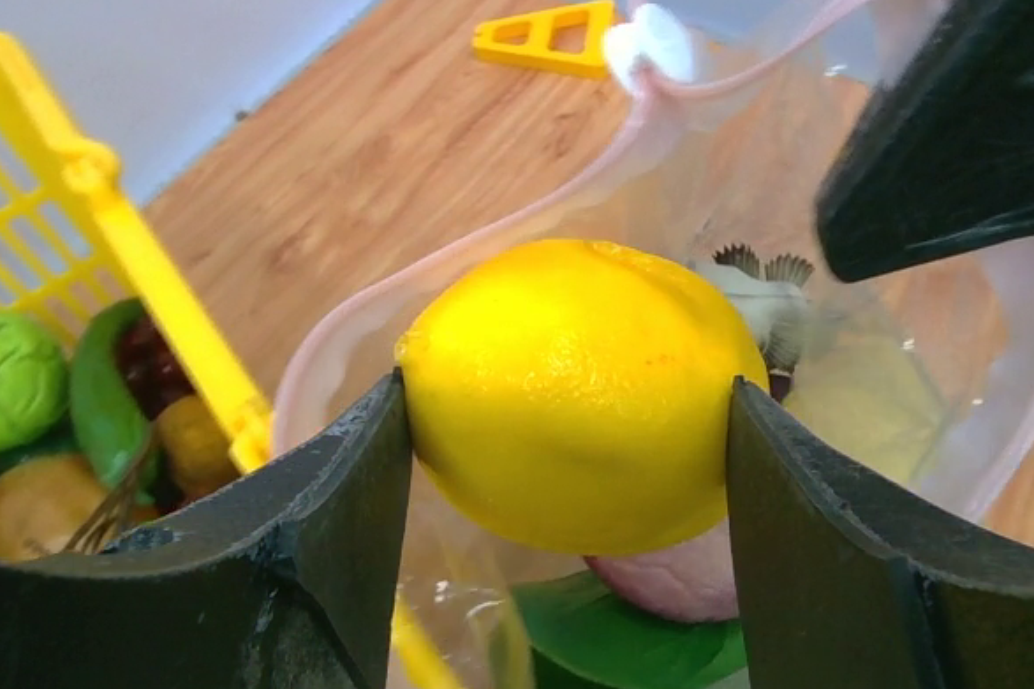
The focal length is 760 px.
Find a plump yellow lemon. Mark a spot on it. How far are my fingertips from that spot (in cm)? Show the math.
Where the fingertips would meet: pixel (575, 396), depth ≈ 14.9 cm
Plump yellow lemon: pixel (576, 353), depth ≈ 13.1 cm
Forward = object depth − fingertip depth = 13.1 − 14.9 = -1.8 cm
Right of the fingertips ≈ 0.0 cm
Down from the fingertips ≈ -0.9 cm
Straight-line distance = √(forward² + right² + down²) = √((-1.8)² + 0.0² + (-0.9)²) = 2.0 cm
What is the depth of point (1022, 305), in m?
0.134
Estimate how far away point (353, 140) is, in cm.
65.1
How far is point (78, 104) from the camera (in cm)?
57.9
